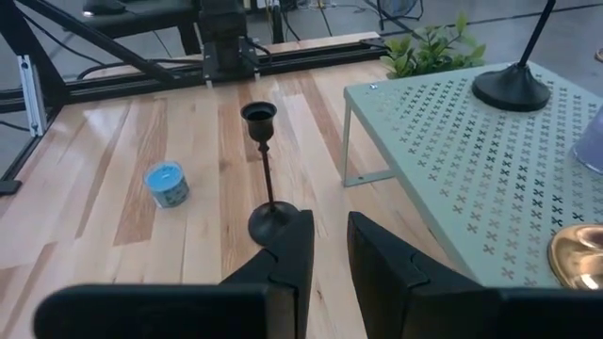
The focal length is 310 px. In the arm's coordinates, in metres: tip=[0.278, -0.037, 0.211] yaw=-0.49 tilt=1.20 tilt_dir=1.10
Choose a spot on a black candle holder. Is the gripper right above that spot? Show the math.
Black candle holder: pixel (273, 215)
Spot straight below the gripper: below the picture
Error right in the picture ≈ -0.056 m
Error up in the picture ≈ 0.177 m
Picture right, in the arm's axes = (cos(yaw), sin(yaw)) = (cos(-0.49), sin(-0.49)) = (0.882, -0.471)
Picture up, in the arm's axes = (-sin(yaw), cos(yaw)) = (0.471, 0.882)
Move = error right · picture right + error up · picture up = -0.056 · (0.882, -0.471) + 0.177 · (0.471, 0.882) = (0.034, 0.182) m
Target = tip + move = (0.278, -0.037) + (0.034, 0.182) = (0.312, 0.145) m
Distance to move = √(0.034² + 0.182²) = 0.185 m
Lined up (within 0.02 m)? 0.185 ≥ 0.02, so no
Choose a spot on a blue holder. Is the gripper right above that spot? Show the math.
Blue holder: pixel (164, 177)
Spot straight below the gripper: below the picture
Error right in the picture ≈ -0.204 m
Error up in the picture ≈ 0.229 m
Picture right, in the arm's axes = (cos(yaw), sin(yaw)) = (cos(-0.49), sin(-0.49)) = (0.882, -0.471)
Picture up, in the arm's axes = (-sin(yaw), cos(yaw)) = (0.471, 0.882)
Move = error right · picture right + error up · picture up = -0.204 · (0.882, -0.471) + 0.229 · (0.471, 0.882) = (-0.072, 0.298) m
Target = tip + move = (0.278, -0.037) + (-0.072, 0.298) = (0.206, 0.261) m
Distance to move = √((-0.072)² + 0.298²) = 0.307 m
Lined up (within 0.02 m)? 0.307 ≥ 0.02, so no
